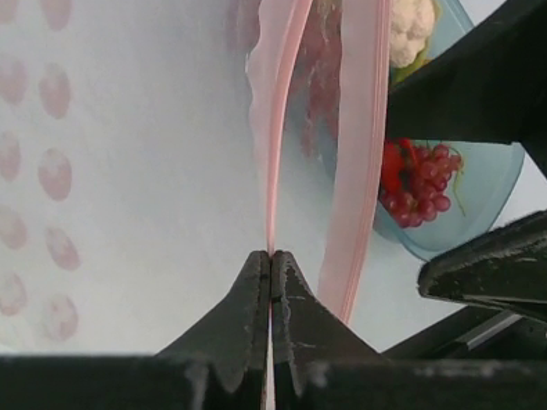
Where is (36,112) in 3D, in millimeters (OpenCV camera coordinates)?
(-182, -71, 414)

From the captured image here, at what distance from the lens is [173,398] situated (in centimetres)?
3.4

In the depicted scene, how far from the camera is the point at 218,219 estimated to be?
0.49 metres

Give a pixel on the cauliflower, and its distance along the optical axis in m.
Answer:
(407, 9), 0.508 m

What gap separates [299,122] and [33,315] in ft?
0.95

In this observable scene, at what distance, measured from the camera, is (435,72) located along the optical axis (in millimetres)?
214

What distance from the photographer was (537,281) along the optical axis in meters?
0.17

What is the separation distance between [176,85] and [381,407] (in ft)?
1.55

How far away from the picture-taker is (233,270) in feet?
1.63

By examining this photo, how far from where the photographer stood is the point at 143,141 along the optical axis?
0.46 meters

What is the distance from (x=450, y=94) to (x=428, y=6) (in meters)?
0.34

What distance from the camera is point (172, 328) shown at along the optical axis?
46.0cm

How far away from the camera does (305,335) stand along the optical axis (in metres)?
0.09

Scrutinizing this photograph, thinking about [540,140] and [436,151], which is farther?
[436,151]

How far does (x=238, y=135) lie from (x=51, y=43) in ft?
0.58

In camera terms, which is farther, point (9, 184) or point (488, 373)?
point (9, 184)

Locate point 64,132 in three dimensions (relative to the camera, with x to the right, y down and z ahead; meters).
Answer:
(-0.165, -0.057, 0.425)
